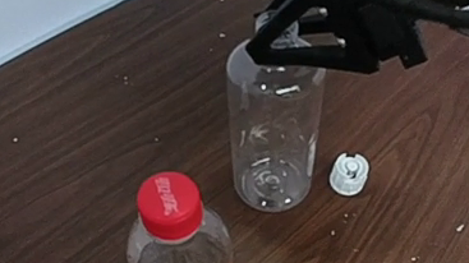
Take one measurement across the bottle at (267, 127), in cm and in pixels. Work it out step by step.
Actual size: about 6.3 cm
Edge pixels: (230, 123), (317, 133)
Size in pixels = sqrt((317 - 230)^2 + (133 - 123)^2) = 88 px
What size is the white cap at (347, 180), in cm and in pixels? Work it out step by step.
Actual size: about 3.6 cm
Edge pixels: (344, 194), (354, 155)
Size in pixels = sqrt((354 - 344)^2 + (194 - 155)^2) = 40 px
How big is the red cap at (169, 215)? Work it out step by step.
Actual size: about 3.1 cm
Edge pixels: (169, 172), (169, 239)
Size in pixels = 239 - 172 = 67 px
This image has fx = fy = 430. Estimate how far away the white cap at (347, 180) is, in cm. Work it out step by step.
Distance from the camera = focal length * actual size / size in pixels = 430 * 3.6 / 40 = 38.7 cm
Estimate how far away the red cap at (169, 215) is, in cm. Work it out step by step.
Distance from the camera = focal length * actual size / size in pixels = 430 * 3.1 / 67 = 19.9 cm
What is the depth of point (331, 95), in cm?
47.7
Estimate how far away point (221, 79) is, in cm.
48.5
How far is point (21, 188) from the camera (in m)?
0.366
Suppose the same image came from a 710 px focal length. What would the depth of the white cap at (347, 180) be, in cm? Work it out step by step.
Distance from the camera = focal length * actual size / size in pixels = 710 * 3.6 / 40 = 63.9 cm
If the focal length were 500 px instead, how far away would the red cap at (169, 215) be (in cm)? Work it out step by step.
Distance from the camera = focal length * actual size / size in pixels = 500 * 3.1 / 67 = 23.1 cm
